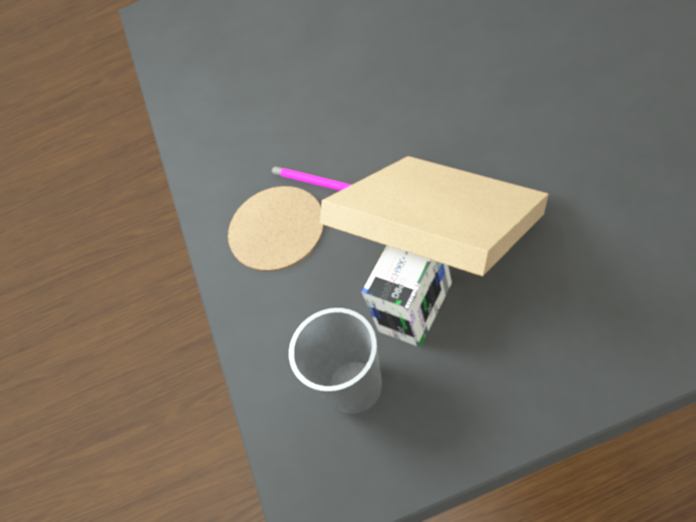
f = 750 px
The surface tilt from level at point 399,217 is 37 degrees.
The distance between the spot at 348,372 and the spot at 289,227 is 168 mm.
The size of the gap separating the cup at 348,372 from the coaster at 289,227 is 115 mm.
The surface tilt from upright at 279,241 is 90 degrees.
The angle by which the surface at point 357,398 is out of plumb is 7 degrees.
